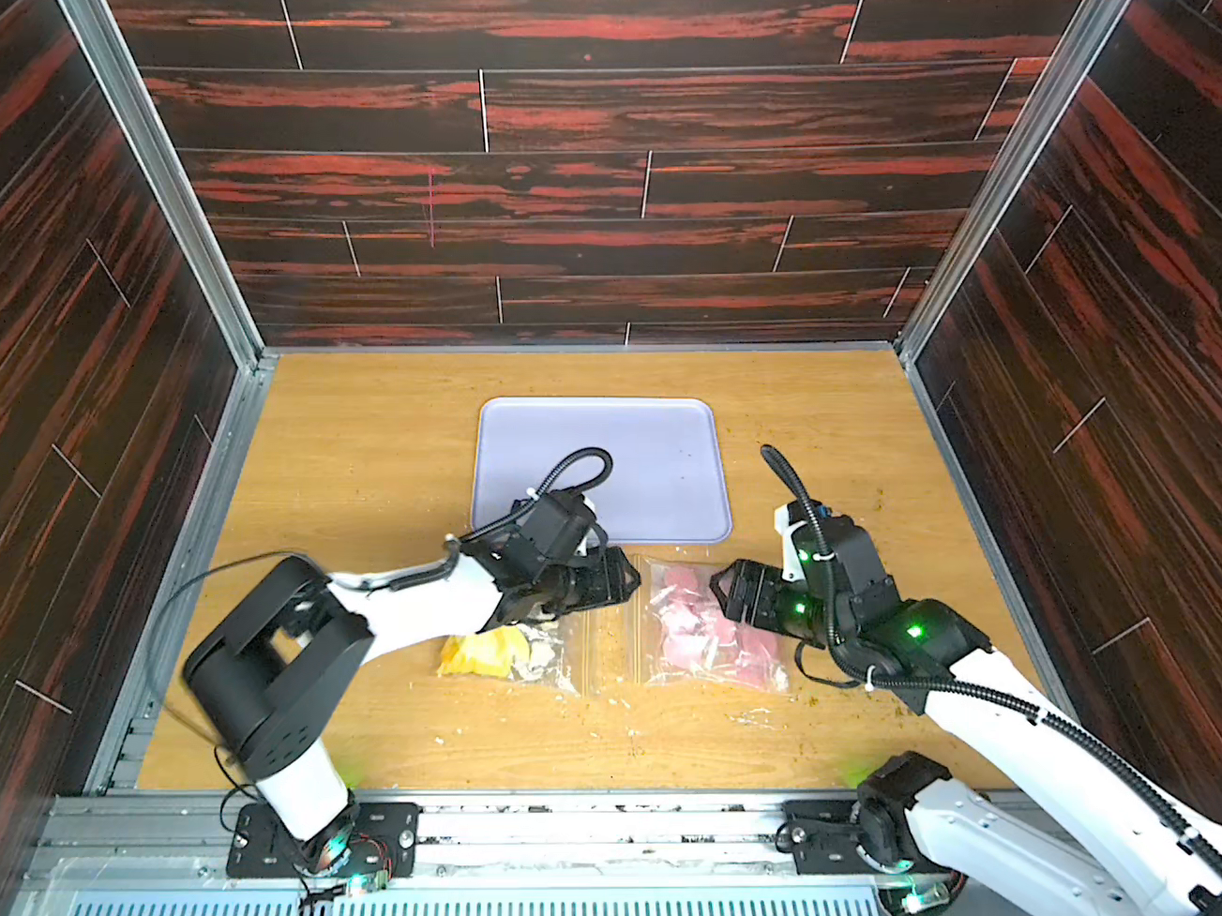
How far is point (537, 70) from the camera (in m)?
0.865
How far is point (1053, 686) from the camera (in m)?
0.904
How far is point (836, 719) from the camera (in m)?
0.835
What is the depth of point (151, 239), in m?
0.968
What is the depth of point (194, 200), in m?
1.018
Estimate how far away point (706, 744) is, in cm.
81.8
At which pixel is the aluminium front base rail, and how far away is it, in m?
(492, 853), 0.756 m
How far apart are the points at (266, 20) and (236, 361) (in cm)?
60.7
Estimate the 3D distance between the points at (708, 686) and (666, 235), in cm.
64.7
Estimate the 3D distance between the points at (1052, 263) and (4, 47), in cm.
124.3
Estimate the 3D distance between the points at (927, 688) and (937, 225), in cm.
78.7
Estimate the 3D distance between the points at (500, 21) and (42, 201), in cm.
55.3
